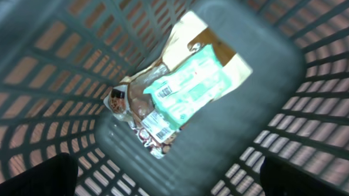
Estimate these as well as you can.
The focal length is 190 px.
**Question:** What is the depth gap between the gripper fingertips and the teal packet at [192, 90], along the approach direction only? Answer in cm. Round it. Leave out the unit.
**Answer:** 19

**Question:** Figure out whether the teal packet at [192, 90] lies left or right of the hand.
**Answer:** right

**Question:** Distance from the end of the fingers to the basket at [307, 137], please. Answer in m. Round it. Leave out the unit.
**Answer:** 0.22

